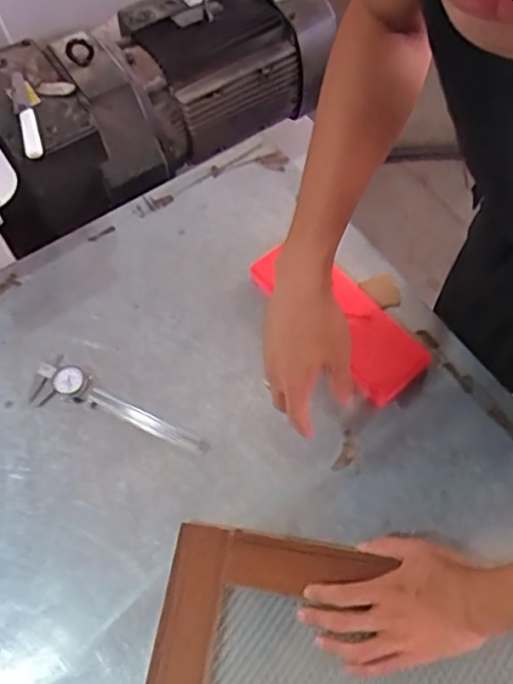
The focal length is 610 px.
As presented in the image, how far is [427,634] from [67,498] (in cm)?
40.5

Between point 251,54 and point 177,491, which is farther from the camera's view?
point 251,54

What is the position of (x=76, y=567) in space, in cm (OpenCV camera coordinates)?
(-19.3, 24.2, 65.9)

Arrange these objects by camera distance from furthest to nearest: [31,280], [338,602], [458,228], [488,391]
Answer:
[458,228] > [31,280] > [488,391] > [338,602]

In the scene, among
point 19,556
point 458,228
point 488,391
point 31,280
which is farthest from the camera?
point 458,228

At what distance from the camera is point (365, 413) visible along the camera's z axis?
72.5 centimetres

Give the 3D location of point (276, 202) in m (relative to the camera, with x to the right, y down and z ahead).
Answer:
(0.028, -0.199, 0.859)

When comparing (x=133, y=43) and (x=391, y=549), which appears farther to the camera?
(x=133, y=43)

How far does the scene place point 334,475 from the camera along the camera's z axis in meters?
0.693

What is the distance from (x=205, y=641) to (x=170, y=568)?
0.078 metres

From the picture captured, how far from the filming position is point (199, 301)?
80.1 cm

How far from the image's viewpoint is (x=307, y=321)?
1.801ft

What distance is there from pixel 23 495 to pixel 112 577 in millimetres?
143

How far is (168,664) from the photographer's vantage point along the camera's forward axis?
0.596 metres

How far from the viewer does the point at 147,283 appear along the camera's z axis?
812mm

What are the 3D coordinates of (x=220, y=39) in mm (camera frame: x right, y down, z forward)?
(-54, -456, 910)

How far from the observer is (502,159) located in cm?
37.9

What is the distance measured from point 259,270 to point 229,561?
349 millimetres

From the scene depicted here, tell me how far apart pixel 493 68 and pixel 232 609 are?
1.759 feet

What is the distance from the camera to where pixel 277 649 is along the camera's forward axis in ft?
2.003

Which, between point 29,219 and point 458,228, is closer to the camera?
point 29,219

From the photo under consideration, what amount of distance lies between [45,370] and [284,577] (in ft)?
1.234

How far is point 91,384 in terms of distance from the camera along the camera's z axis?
0.741 metres
